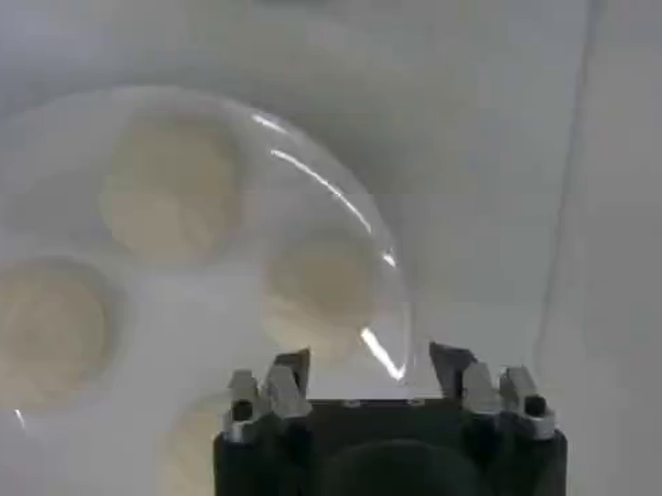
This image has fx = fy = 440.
[request] How far does the camera sit from the surface at (x=357, y=116)?
[reply] About 31.3 cm
[request] What's the depth to the surface at (x=486, y=35)?
[reply] About 33.9 cm
[request] Let me know the depth of the surface at (x=364, y=200).
[reply] About 30.3 cm
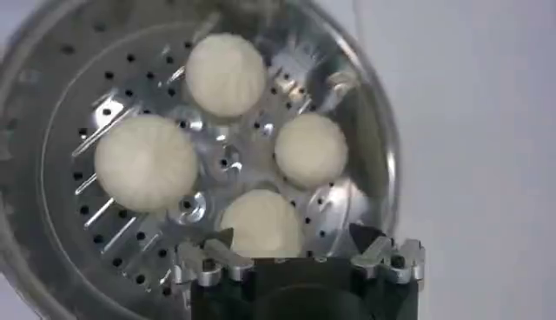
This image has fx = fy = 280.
[request] How far does the camera sit from the surface at (x=211, y=79)?
[reply] About 24.0 cm
[request] What's the depth to the surface at (x=287, y=70)?
[reply] About 30.9 cm
[request] Let me know the depth of the surface at (x=493, y=201).
[reply] About 37.5 cm
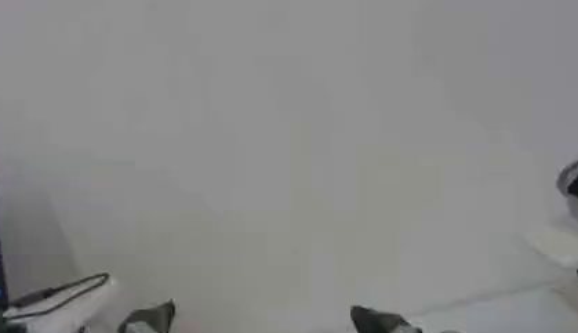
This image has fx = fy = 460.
[request] How far does the camera sit from the surface at (x=174, y=8)?
[reply] About 70.6 cm
[request] What's the depth to the surface at (x=253, y=181)?
[reply] About 72.6 cm
[request] Let me know the depth of the surface at (x=353, y=264).
[reply] About 72.5 cm
